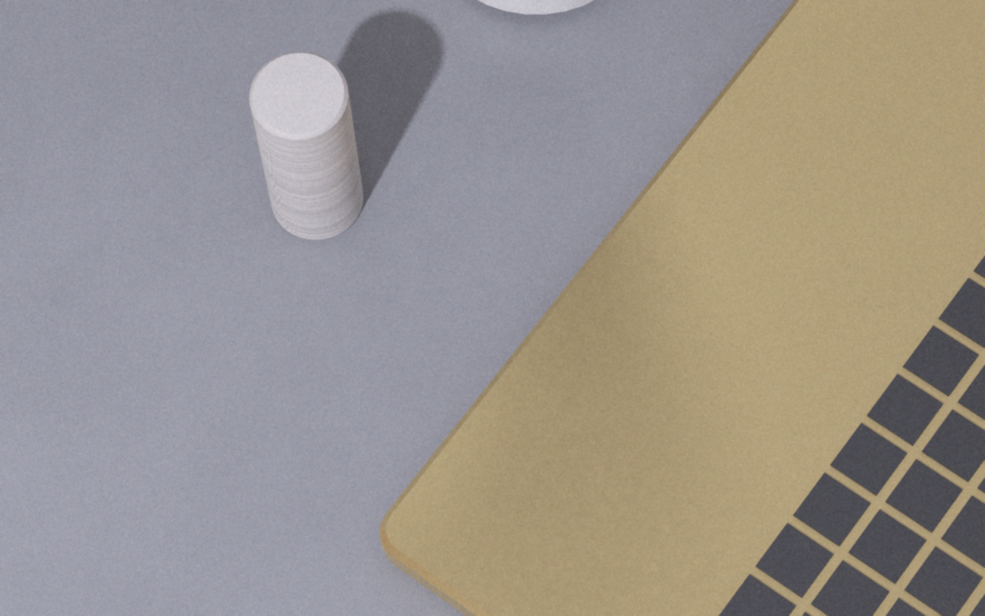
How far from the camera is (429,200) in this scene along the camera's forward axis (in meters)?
0.90

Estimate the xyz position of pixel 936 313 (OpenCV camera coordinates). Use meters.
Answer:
(0.131, 0.002, 0.870)

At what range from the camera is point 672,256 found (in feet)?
2.88

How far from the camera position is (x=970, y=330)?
866 mm

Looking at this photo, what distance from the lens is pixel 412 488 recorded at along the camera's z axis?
0.85m

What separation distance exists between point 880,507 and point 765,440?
0.127ft

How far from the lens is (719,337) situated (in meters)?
0.87

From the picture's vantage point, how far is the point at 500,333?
0.88 metres

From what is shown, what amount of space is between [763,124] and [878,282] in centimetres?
6.2

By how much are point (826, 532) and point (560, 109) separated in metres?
0.16

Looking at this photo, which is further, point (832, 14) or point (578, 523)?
point (832, 14)

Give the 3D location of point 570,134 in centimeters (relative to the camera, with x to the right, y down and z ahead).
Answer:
(2.4, -5.4, 91.0)

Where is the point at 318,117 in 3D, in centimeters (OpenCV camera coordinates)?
(-4.9, -5.4, 83.6)

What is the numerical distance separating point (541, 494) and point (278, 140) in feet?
0.41

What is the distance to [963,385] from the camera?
2.823ft

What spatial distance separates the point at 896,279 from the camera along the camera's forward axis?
87.4cm

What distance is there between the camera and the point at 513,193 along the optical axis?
0.90 meters

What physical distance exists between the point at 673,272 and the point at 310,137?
0.12 meters

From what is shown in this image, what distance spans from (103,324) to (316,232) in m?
0.07
